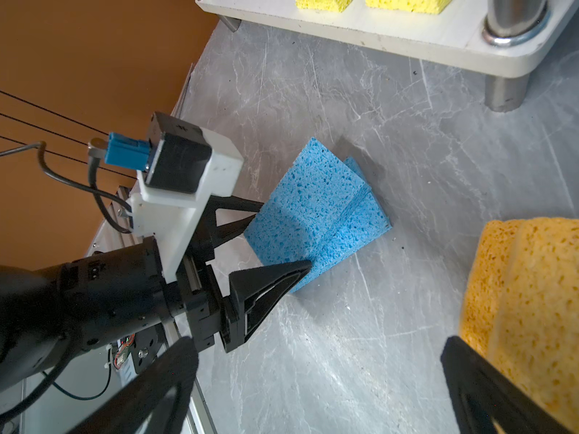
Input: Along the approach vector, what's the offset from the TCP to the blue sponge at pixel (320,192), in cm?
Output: 14.3 centimetres ahead.
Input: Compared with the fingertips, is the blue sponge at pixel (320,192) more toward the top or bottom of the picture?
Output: The blue sponge at pixel (320,192) is closer to the top edge than the fingertips.
